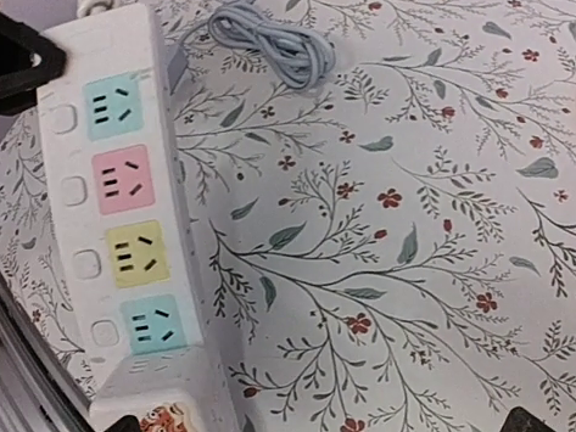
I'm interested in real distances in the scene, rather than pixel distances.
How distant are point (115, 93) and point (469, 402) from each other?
28.2 cm

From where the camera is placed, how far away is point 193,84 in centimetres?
42.9

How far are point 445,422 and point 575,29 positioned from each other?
1.245 feet

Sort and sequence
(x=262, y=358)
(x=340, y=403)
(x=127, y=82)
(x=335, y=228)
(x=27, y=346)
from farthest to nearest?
(x=27, y=346) → (x=335, y=228) → (x=262, y=358) → (x=340, y=403) → (x=127, y=82)

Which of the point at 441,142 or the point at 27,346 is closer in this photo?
the point at 441,142

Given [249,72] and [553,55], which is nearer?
[553,55]

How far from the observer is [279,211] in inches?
12.95

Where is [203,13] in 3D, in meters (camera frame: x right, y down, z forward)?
(-0.111, -0.260, 0.487)

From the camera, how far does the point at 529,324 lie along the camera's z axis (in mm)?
235

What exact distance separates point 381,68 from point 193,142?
191 mm

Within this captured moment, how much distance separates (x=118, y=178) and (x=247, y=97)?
0.21 meters

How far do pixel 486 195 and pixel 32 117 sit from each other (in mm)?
596

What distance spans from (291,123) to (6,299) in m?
0.37

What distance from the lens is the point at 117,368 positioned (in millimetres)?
201

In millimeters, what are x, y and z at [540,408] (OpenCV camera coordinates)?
(159, 123, 211)

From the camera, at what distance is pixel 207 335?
0.23 metres

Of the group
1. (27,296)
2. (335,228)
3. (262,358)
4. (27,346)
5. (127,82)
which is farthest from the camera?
(27,296)

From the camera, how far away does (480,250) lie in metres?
0.27

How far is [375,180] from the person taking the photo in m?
0.31

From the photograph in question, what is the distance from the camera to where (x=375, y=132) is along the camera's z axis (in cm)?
33.2

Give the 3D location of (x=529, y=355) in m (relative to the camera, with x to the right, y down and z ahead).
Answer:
(0.155, 0.091, 0.227)

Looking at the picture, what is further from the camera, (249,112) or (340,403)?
(249,112)

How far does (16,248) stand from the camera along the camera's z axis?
0.42m
